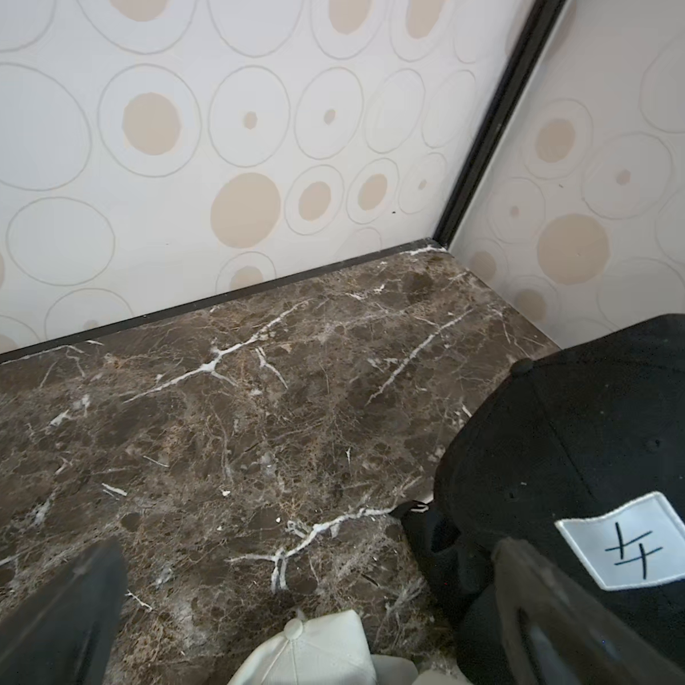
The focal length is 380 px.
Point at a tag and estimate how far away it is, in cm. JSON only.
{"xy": [636, 548], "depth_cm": 18.2}
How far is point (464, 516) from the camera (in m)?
0.245
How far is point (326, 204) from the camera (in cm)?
59.4
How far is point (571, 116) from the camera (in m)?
0.565
